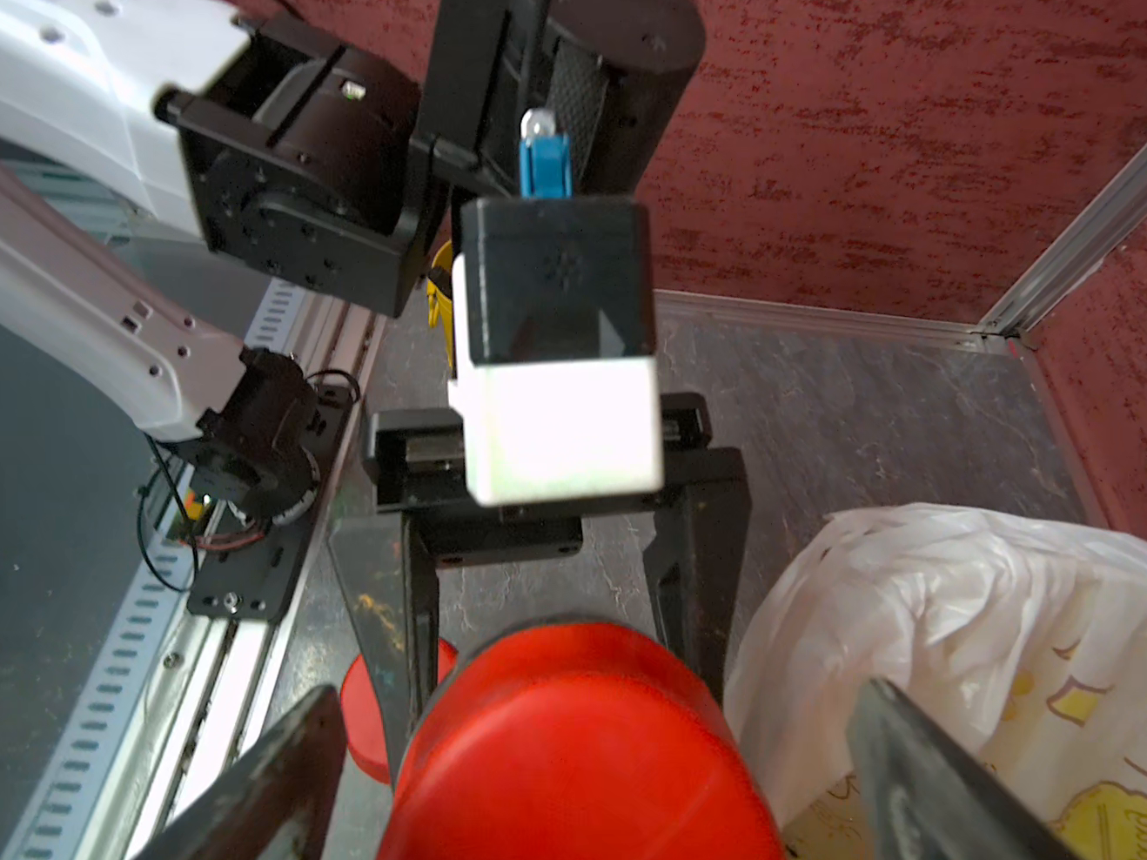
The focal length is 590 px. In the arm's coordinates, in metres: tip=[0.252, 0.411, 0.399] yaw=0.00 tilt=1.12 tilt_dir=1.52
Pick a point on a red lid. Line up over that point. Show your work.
Red lid: pixel (576, 798)
Going straight down, the gripper lands at: (595, 724)
Error right in the image ≈ -0.003 m
Error up in the image ≈ -0.010 m
Image right, in the arm's axes = (cos(yaw), sin(yaw)) = (cos(0.00), sin(0.00)) = (1.000, 0.000)
Image up, in the arm's axes = (-sin(yaw), cos(yaw)) = (0.000, 1.000)
Move = error right × image right + error up × image up = -0.003 × (1.000, 0.000) + (-0.010) × (0.000, 1.000) = (-0.003, -0.010) m
New position = tip + move = (0.252, 0.411) + (-0.003, -0.010) = (0.249, 0.401) m
Distance to move = √((-0.003)² + (-0.010)²) = 0.010 m
Lined up before moving (within 0.02 m)? 0.010 < 0.02, so yes
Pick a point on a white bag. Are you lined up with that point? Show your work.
White bag: pixel (1086, 660)
Going straight down, the gripper lands at: (595, 724)
Error right in the image ≈ 0.196 m
Error up in the image ≈ 0.043 m
Image right, in the arm's axes = (cos(yaw), sin(yaw)) = (cos(0.00), sin(0.00)) = (1.000, 0.000)
Image up, in the arm's axes = (-sin(yaw), cos(yaw)) = (0.000, 1.000)
Move = error right × image right + error up × image up = 0.196 × (1.000, 0.000) + 0.043 × (0.000, 1.000) = (0.196, 0.043) m
New position = tip + move = (0.252, 0.411) + (0.196, 0.043) = (0.448, 0.454) m
Distance to move = √(0.196² + 0.043²) = 0.201 m
Lined up (within 0.02 m)? 0.201 ≥ 0.02, so no
